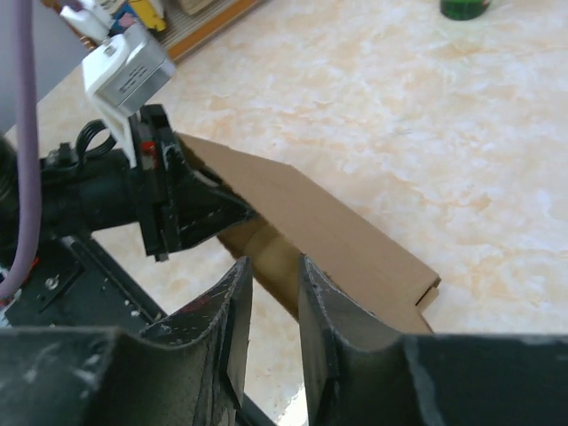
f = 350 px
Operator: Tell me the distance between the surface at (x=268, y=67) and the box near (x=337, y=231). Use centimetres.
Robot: About 32.8 centimetres, straight-line.
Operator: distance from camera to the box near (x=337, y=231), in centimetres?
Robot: Maybe 25.3 centimetres.
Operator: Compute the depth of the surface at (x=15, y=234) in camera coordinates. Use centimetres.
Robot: 21.2 centimetres from the camera.
